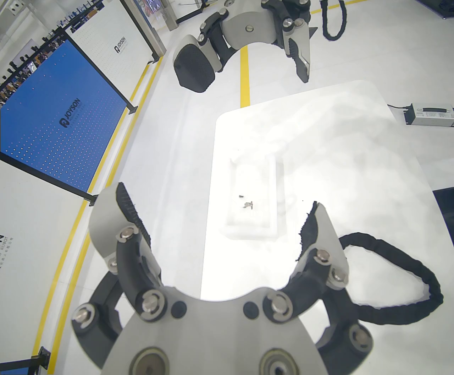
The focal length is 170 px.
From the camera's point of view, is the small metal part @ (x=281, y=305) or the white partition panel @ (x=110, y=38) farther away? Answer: white partition panel
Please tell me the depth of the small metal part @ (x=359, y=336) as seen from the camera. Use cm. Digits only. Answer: 5.7
